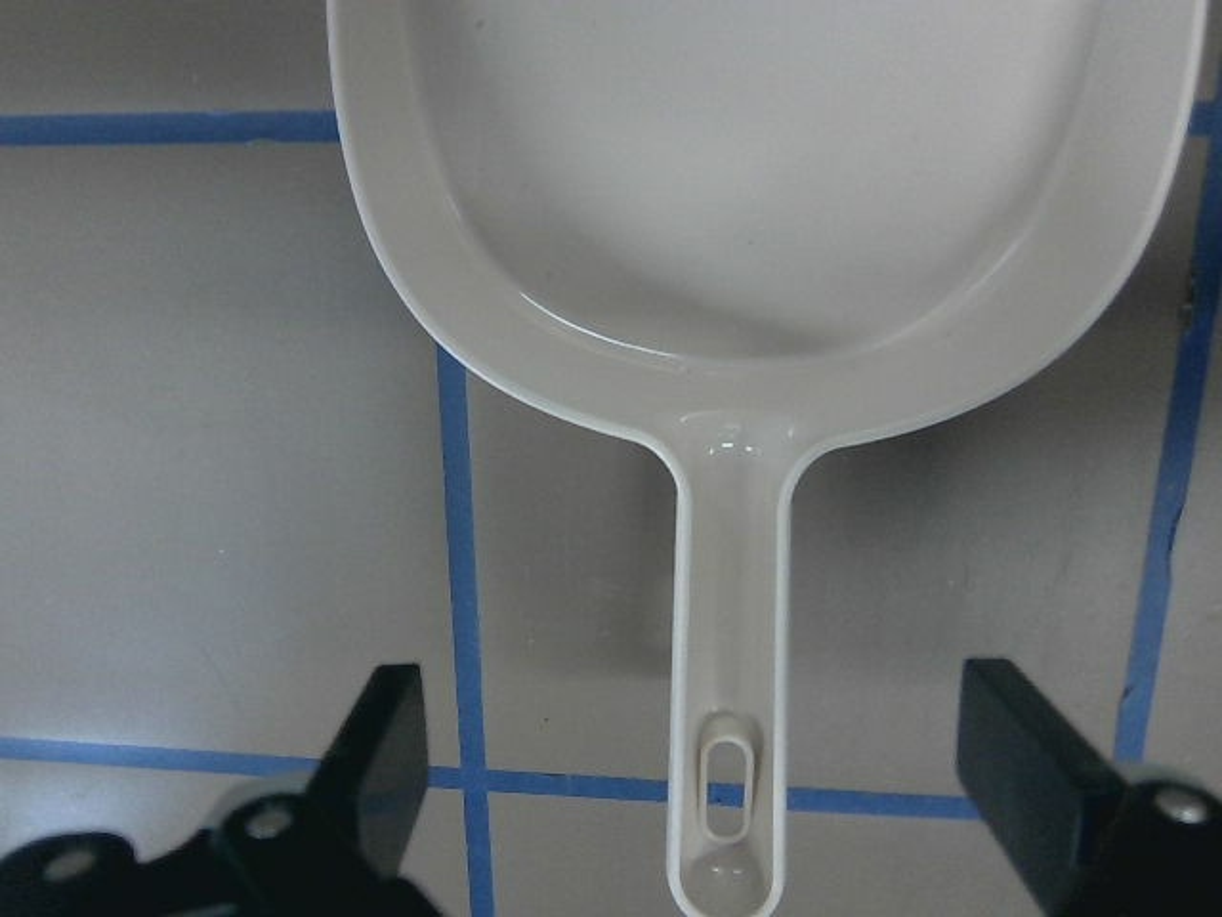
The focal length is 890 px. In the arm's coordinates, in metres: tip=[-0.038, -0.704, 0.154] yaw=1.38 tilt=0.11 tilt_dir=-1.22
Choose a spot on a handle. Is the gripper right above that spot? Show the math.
Handle: pixel (736, 482)
Spot straight below the gripper: (708, 503)
Gap right in the image ≈ 0.007 m
Gap up in the image ≈ 0.004 m
Image right, in the arm's axes = (cos(yaw), sin(yaw)) = (cos(1.38), sin(1.38)) = (0.190, 0.982)
Image up, in the arm's axes = (-sin(yaw), cos(yaw)) = (-0.982, 0.190)
Move = gap right × image right + gap up × image up = 0.007 × (0.190, 0.982) + 0.004 × (-0.982, 0.190) = (-0.003, 0.008) m
Target = tip + move = (-0.038, -0.704) + (-0.003, 0.008) = (-0.041, -0.696) m
Length of the move = √((-0.003)² + 0.008²) = 0.009 m
Lined up (within 0.02 m)? 0.009 < 0.02, so yes
